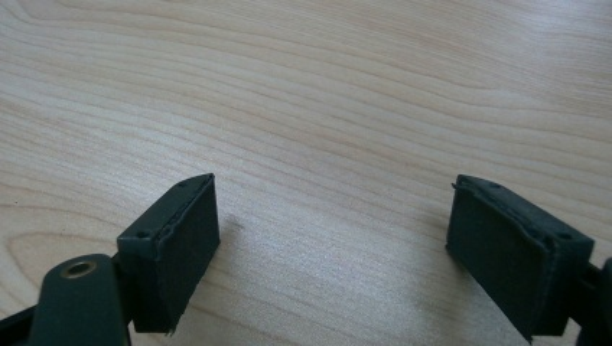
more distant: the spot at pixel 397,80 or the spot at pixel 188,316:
the spot at pixel 397,80
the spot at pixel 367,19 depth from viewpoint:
15.8 centimeters
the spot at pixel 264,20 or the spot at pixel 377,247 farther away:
the spot at pixel 264,20
